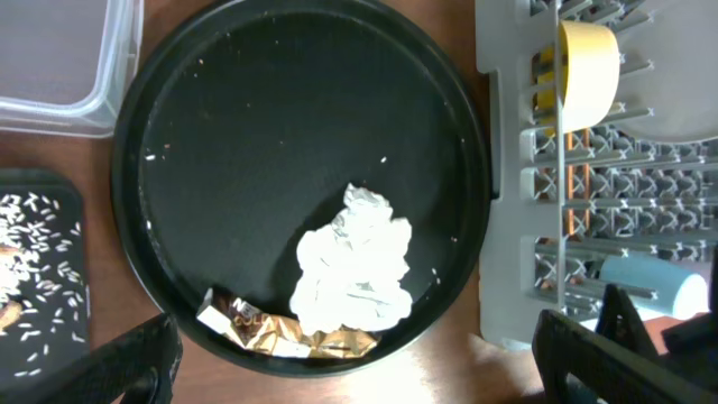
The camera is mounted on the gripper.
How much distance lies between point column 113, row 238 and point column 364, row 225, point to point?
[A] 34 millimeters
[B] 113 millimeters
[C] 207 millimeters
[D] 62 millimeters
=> C
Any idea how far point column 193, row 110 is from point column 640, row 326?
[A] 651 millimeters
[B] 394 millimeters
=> B
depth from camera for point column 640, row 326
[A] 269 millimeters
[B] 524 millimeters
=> A
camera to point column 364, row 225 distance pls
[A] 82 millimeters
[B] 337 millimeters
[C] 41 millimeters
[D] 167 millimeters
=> B
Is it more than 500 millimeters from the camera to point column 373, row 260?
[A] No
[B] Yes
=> A
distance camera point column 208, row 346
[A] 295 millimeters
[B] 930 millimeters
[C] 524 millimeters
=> A
